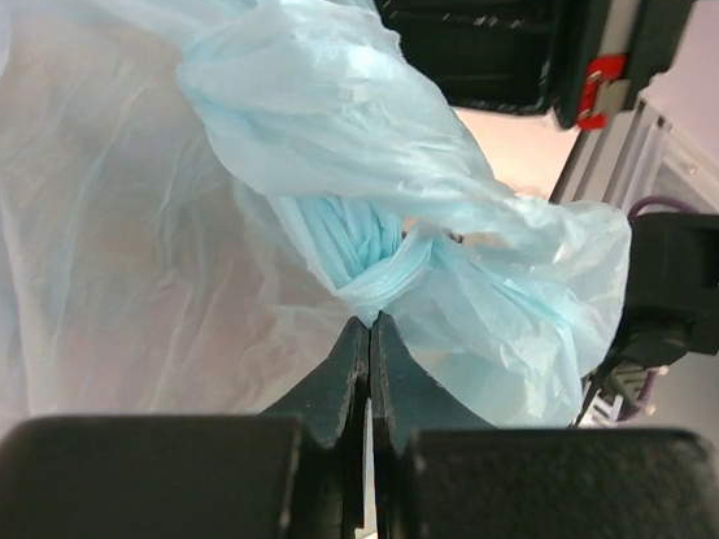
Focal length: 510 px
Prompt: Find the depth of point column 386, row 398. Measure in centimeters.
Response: 8.9 centimeters

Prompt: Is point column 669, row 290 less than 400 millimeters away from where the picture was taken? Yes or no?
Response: yes

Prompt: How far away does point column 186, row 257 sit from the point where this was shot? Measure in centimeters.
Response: 29.9 centimeters

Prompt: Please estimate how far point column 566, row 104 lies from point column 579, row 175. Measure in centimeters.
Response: 38.9 centimeters

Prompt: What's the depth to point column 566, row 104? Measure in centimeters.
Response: 12.8 centimeters

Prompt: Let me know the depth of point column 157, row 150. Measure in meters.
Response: 0.303 meters

